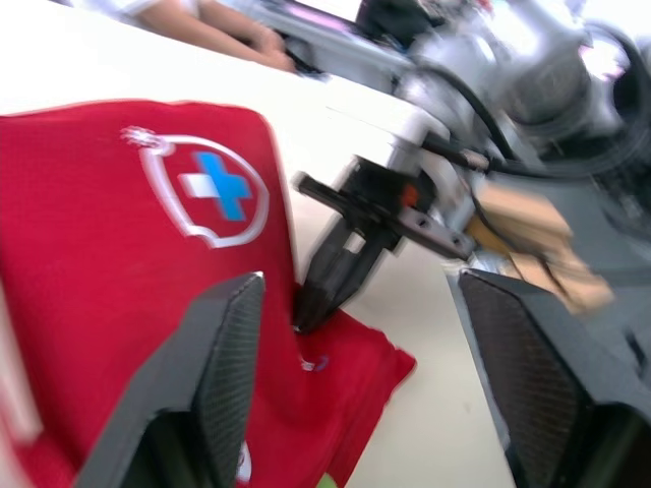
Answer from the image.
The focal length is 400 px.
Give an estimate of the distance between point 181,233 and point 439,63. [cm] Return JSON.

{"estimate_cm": 18}

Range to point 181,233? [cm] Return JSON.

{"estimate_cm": 17}

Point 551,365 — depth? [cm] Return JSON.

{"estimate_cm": 6}

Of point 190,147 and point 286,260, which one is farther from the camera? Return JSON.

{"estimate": "point 286,260"}

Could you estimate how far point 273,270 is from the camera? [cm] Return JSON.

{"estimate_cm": 20}

